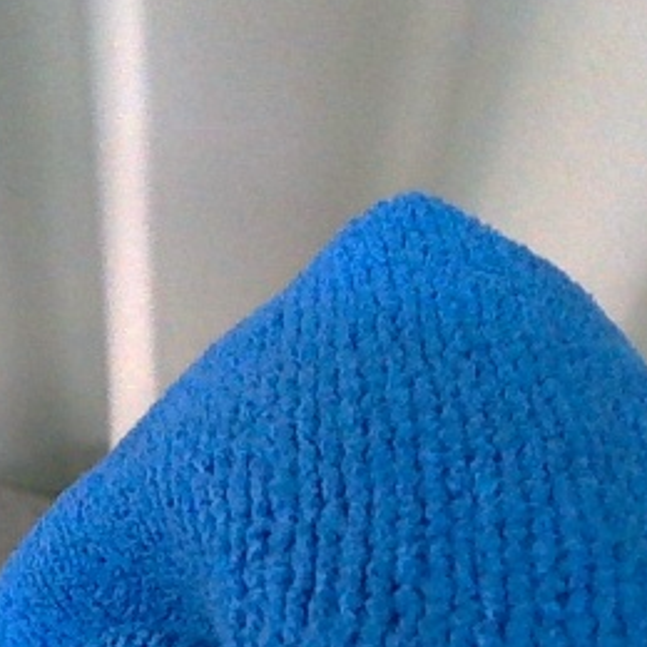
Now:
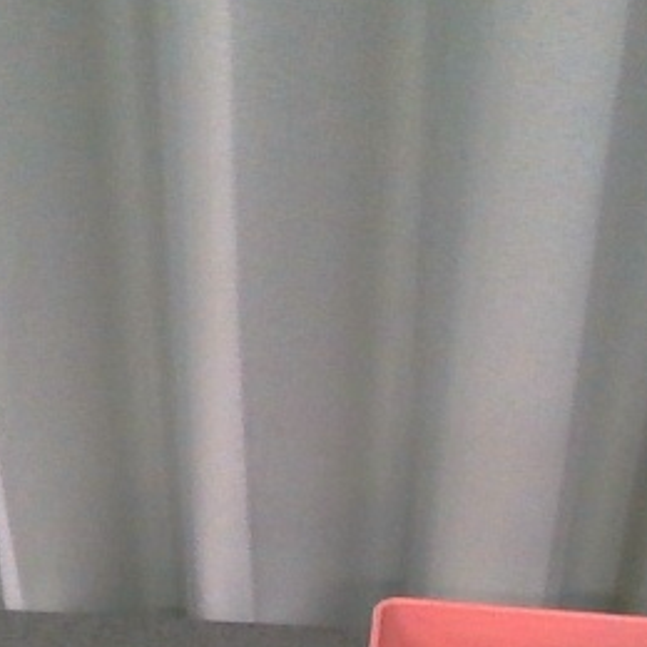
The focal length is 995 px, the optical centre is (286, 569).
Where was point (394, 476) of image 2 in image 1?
hidden
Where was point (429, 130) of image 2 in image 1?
[447, 0]
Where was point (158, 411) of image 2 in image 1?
[53, 284]
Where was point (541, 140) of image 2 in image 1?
[599, 80]
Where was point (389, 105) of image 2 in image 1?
out of view
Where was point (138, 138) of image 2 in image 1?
out of view
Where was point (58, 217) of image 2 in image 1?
out of view
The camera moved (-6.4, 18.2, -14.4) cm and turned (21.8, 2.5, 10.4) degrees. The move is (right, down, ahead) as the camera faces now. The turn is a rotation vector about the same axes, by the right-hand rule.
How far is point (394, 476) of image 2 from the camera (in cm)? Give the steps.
Same point in image 1: hidden, so can't triangulate
Depth by eye ≈ 67.2 cm
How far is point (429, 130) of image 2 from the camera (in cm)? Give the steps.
Same point in image 1: (447, 0)
Lens distortion: small
With the camera's turn undone = (447, 0) rotated by (-21.8, -2.5, -10.4) degrees = (325, 417)
Shift in y = 417 − 130 = 287 px
Pixels from centre = 417 − 569 = -152 px
Depth = (focal length × move down − pixels from centre × move ahead) / shift = (995 × 18.2 − (-152) × (-14.4)) / 287 = (18109 − 2188.8) / 287 = 15920.2 / 287 = 55.5 cm
